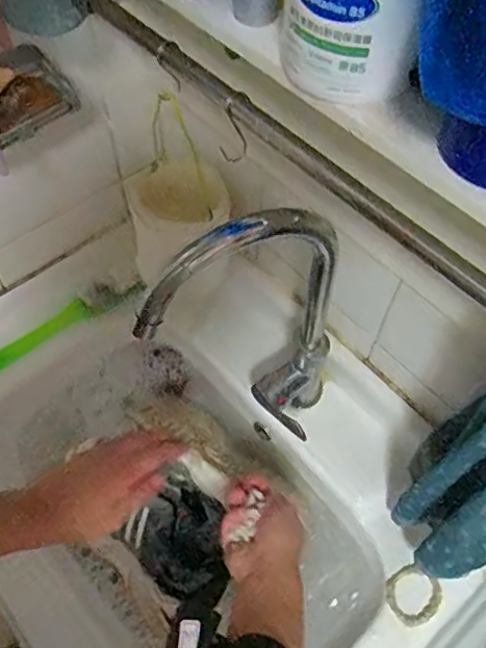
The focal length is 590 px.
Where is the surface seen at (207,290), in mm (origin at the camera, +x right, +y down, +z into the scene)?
(-47, -44, 789)

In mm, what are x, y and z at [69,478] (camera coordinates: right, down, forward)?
(-152, 136, 518)

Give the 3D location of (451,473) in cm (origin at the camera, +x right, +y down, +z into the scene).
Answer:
(17.7, 12.8, 50.3)

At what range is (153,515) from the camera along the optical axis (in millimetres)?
669

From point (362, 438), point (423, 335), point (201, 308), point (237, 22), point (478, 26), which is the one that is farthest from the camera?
point (201, 308)

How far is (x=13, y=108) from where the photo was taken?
532 mm

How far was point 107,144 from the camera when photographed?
70.8cm

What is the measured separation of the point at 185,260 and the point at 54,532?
0.264 m

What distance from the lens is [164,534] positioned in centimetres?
65.7

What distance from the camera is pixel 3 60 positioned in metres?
0.508

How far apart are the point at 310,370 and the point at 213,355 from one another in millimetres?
184

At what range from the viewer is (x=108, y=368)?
2.611ft

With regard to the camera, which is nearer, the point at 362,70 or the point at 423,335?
the point at 362,70

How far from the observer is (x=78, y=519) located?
0.514 meters

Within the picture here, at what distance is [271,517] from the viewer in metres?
0.545

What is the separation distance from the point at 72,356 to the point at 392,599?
485mm

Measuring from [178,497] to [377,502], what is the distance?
0.232 metres

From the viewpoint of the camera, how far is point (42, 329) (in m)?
0.778

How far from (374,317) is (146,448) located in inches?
11.36

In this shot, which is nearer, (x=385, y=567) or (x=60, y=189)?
(x=385, y=567)

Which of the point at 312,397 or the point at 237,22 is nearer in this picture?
the point at 237,22

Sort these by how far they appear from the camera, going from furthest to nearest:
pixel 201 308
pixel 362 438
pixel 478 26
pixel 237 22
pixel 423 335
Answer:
pixel 201 308 → pixel 362 438 → pixel 423 335 → pixel 237 22 → pixel 478 26

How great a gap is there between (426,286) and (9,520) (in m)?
0.434
